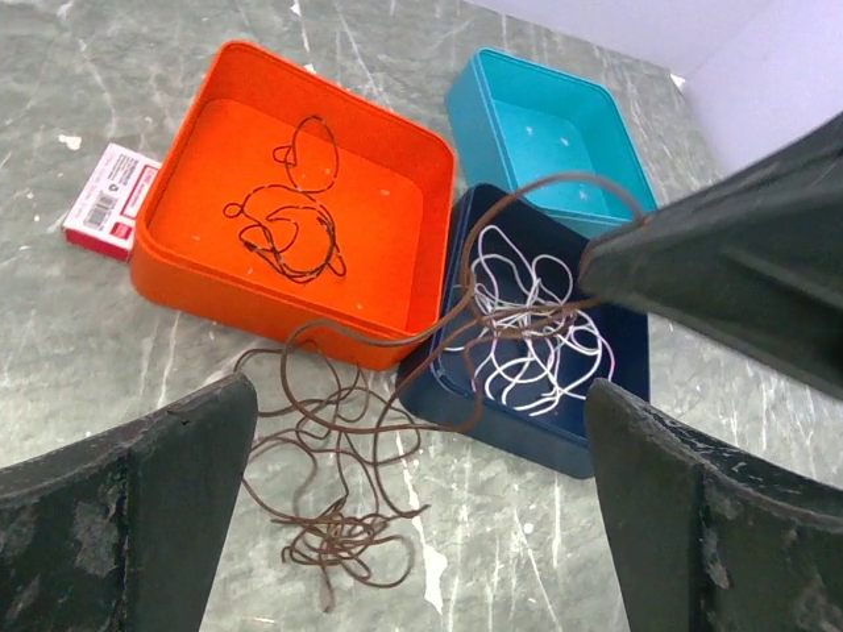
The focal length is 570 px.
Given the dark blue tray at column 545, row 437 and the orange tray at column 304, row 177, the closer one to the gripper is the dark blue tray.
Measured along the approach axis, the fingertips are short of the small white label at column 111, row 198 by 188 millimeters.
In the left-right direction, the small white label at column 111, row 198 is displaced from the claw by 194 millimeters to the left.
